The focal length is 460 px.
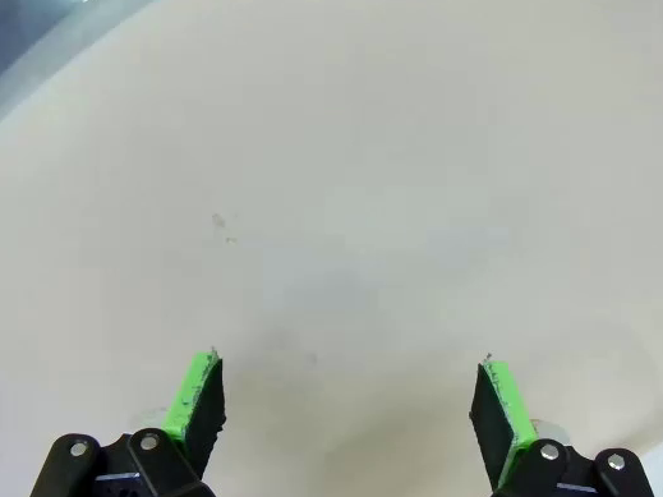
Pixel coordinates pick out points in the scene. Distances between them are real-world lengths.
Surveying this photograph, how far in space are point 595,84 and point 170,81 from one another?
26.1 cm

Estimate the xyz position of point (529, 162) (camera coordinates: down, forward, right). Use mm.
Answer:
(-47, 234, 108)

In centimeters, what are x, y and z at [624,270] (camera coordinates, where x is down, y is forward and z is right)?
(1.2, 22.1, 16.2)

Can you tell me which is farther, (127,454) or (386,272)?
(386,272)

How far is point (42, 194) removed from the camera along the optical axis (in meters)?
0.272

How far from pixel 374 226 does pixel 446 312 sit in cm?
5.8

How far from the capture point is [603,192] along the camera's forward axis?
22.7 centimetres

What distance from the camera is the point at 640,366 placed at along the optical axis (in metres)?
0.214

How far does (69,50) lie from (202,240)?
4.332ft

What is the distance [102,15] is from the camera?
3.834ft

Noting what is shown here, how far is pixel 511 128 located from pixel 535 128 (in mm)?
15

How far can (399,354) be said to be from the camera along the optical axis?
0.233m

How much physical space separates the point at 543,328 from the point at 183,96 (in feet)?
0.809

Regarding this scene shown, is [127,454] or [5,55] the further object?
[5,55]

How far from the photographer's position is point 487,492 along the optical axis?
218 millimetres

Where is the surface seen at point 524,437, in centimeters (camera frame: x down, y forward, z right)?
(4.7, 10.3, 4.8)

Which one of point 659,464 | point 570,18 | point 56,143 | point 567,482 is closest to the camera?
point 567,482

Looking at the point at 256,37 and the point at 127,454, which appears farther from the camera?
the point at 256,37

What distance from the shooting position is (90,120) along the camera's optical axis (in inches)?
10.72

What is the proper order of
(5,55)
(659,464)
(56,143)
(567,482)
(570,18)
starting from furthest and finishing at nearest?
1. (5,55)
2. (56,143)
3. (570,18)
4. (659,464)
5. (567,482)

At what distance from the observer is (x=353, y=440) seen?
0.230 meters

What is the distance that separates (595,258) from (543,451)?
0.164 m

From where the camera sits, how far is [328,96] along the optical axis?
0.827 feet
